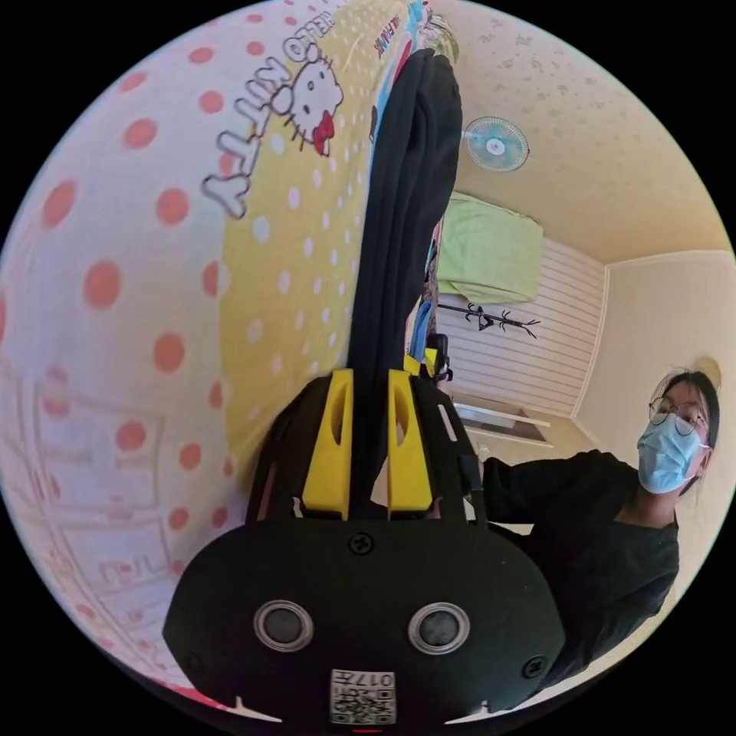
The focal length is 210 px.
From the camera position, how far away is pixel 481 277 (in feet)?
5.433

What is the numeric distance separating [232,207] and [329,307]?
79 millimetres

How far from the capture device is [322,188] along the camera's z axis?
0.076m

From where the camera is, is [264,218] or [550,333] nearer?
[264,218]

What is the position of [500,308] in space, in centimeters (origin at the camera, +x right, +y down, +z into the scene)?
(130.2, -68.7, 191.0)

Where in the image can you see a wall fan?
[495, 143]

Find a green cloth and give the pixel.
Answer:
(491, 261)

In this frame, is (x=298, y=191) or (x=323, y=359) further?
(x=323, y=359)

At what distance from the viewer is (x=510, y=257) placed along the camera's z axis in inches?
60.50

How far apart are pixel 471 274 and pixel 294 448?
6.692 ft

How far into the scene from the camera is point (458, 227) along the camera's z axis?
152.0cm

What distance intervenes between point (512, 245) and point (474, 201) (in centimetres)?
52.7

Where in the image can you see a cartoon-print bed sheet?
[153,268]

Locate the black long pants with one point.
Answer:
(406, 192)

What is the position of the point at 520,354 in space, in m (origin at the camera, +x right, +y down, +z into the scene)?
(1.650, -0.238, 2.057)

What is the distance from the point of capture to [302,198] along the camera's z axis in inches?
2.66

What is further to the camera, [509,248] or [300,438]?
[509,248]

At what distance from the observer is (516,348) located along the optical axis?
2050 millimetres

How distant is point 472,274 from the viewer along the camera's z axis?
1.654 metres

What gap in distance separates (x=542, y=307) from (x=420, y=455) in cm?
260.4

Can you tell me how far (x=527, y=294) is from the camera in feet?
5.363
